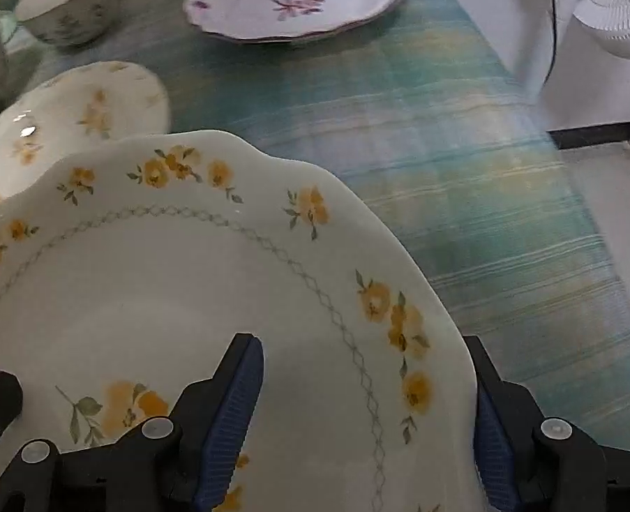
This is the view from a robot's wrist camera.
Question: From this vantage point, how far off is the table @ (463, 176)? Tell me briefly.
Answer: From where the picture was taken, the table @ (463, 176) is about 8.7 in away.

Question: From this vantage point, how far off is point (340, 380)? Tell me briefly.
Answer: From where the picture was taken, point (340, 380) is about 4.6 in away.

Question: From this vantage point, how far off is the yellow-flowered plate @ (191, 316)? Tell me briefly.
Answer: From where the picture was taken, the yellow-flowered plate @ (191, 316) is about 5.6 in away.

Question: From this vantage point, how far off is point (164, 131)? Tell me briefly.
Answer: From where the picture was taken, point (164, 131) is about 8.6 in away.

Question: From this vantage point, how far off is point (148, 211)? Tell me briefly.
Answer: From where the picture was taken, point (148, 211) is about 5.8 in away.

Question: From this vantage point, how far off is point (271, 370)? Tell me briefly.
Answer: From where the picture was taken, point (271, 370) is about 5.0 in away.

